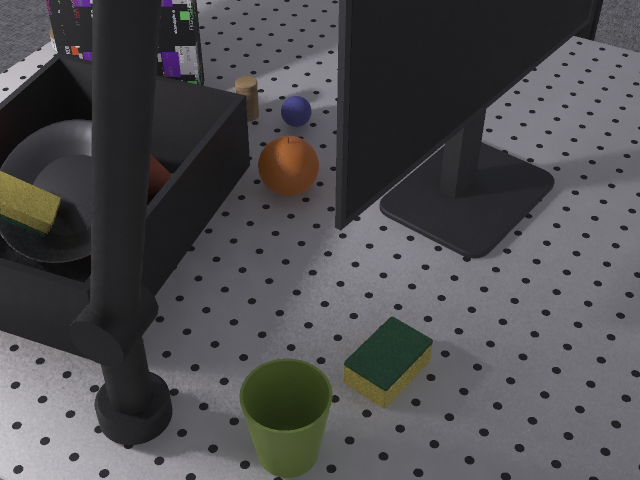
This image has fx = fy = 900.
> The ball seen at 296,111 is how far from the cup seen at 286,408? (in centimeters)
The straight-line distance between the cup seen at 286,408 and the ball seen at 296,111 is 54.1 centimetres.
> What's the depth to the sponge seen at 387,361? (in centimeters)
From where the picture was taken, the sponge seen at 387,361 is about 98.4 centimetres away.
> What's the camera depth reading for the cylinder seen at 251,93? (in centimeters)
The range from the camera to the cylinder seen at 251,93 is 135.0 centimetres.
> Is the distance from the camera to pixel 373,474 smaller than the distance from the camera to the ball seen at 296,111?
Yes
